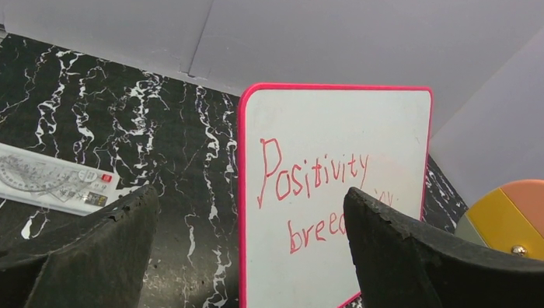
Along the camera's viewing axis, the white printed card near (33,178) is 41.3 cm out.
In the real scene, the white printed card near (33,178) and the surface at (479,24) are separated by 98.3 cm, point to point.
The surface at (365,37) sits 80.3 cm from the camera.
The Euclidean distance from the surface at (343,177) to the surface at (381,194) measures 11.1 cm.
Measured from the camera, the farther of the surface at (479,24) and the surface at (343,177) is the surface at (479,24).
